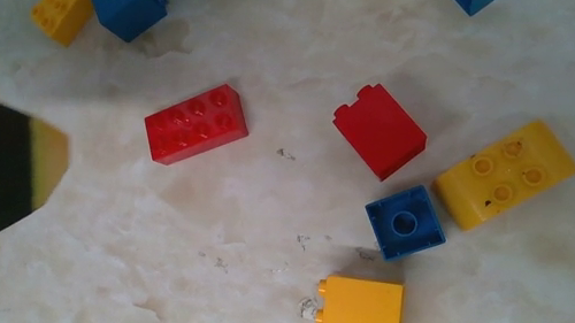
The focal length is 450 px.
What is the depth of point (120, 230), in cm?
32.7
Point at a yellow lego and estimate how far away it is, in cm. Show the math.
Location: (519, 167)
Edge pixels: (488, 146), (520, 202)
Size in pixels = √((520 − 488)² + (202 − 146)²) = 64 px
Physical size ≈ 3.1 cm
Depth = focal length × physical size / size in pixels = 450 × 3.1 / 64 = 21.8 cm
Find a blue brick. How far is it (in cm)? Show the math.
Location: (407, 228)
Edge pixels: (376, 234), (435, 212)
Size in pixels = √((435 − 376)² + (234 − 212)²) = 63 px
Physical size ≈ 3.2 cm
Depth = focal length × physical size / size in pixels = 450 × 3.2 / 63 = 22.9 cm
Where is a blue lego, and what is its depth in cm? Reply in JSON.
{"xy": [128, 0], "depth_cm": 30.6}
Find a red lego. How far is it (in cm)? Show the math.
Location: (374, 124)
Edge pixels: (355, 150), (403, 110)
Size in pixels = √((403 − 355)² + (150 − 110)²) = 62 px
Physical size ≈ 3.1 cm
Depth = focal length × physical size / size in pixels = 450 × 3.1 / 62 = 22.5 cm
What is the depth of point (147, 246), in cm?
31.7
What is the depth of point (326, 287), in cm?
23.7
